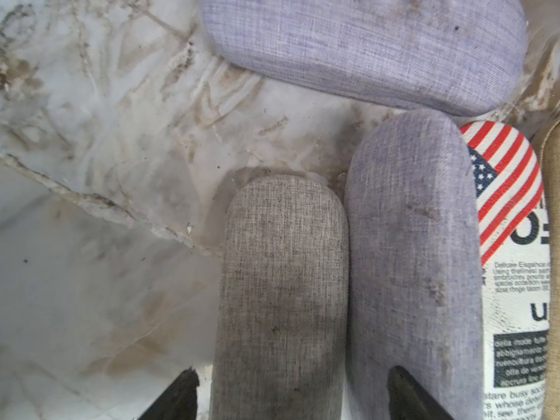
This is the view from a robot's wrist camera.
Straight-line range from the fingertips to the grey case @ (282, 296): 3.0 cm.
